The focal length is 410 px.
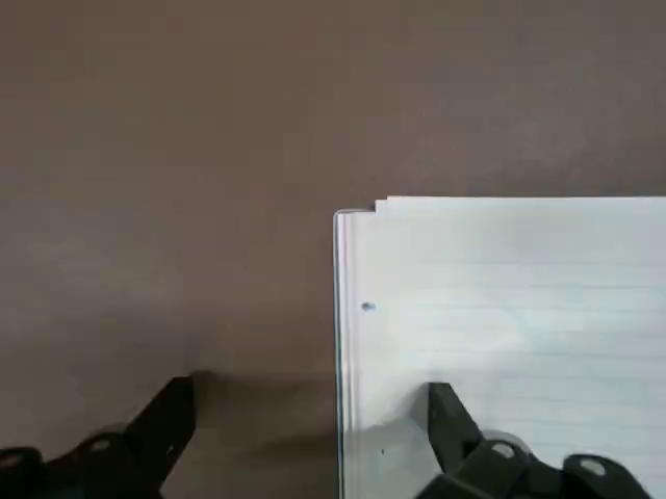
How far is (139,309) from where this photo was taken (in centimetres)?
15.0

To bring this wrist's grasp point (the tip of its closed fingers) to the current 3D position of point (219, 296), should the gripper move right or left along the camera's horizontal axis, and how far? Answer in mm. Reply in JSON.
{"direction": "left", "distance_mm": 35}

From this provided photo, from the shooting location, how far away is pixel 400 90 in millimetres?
148

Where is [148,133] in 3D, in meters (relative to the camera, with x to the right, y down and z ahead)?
(-0.070, -0.046, 0.151)

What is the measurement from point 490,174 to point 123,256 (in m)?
0.140

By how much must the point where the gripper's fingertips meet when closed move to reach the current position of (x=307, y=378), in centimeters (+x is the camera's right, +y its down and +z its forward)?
(-0.2, -0.5, -0.7)

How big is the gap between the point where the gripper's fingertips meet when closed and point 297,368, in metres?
0.013

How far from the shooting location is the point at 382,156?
0.487 feet

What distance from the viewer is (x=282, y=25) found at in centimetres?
15.0

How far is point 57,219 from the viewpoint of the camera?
0.151m

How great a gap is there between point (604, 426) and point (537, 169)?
0.094 m

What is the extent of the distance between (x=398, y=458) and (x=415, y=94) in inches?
5.24

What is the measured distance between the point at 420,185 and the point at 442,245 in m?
0.024

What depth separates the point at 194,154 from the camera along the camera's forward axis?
150 mm

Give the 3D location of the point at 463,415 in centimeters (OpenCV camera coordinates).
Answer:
(3.7, 4.6, 11.5)

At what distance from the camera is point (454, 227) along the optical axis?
0.468ft

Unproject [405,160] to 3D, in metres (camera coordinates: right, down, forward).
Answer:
(0.026, -0.035, 0.148)

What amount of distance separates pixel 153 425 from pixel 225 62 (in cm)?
12.6

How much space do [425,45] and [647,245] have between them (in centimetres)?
10.7

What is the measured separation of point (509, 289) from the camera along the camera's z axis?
0.142m

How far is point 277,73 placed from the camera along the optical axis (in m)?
0.150

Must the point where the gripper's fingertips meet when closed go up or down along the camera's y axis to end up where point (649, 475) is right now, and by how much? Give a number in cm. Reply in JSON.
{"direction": "down", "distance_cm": 2.7}
